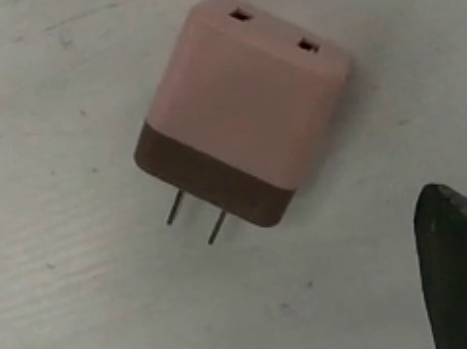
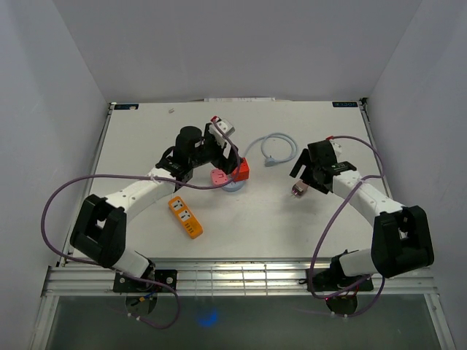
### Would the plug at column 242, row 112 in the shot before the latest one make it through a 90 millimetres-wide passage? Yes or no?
yes

